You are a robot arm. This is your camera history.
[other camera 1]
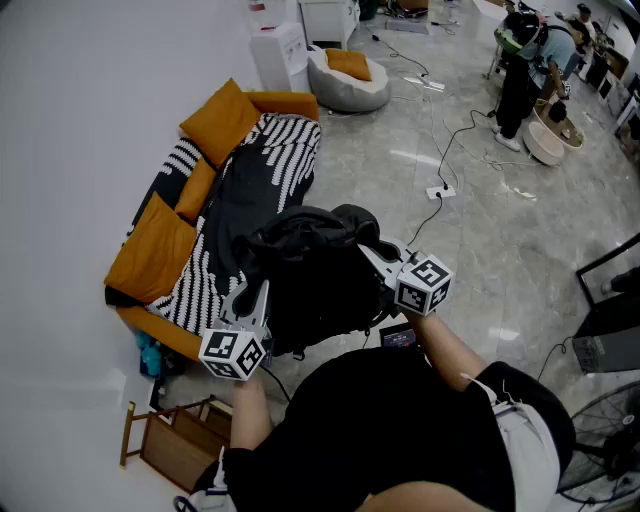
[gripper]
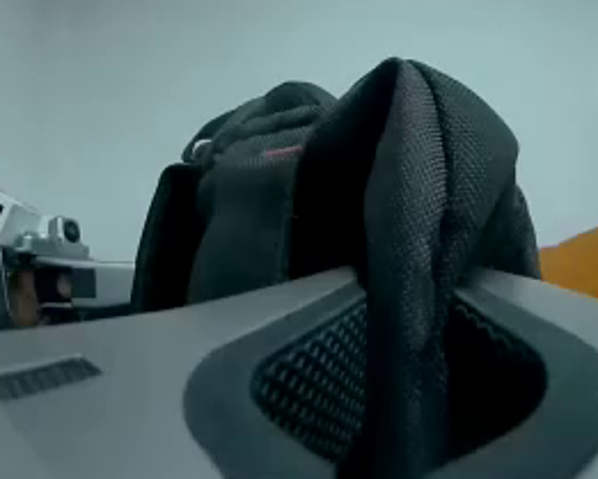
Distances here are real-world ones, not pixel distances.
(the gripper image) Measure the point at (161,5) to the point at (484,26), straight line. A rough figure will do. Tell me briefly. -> Estimated: 156 cm.
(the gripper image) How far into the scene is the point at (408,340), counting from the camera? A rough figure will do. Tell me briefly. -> 10 cm from the camera.
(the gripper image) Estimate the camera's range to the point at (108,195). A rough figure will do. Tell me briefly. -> Approximately 145 cm.
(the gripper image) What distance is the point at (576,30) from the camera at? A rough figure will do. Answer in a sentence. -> It's about 119 cm away.
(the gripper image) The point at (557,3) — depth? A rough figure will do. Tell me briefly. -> Somewhere near 119 cm.
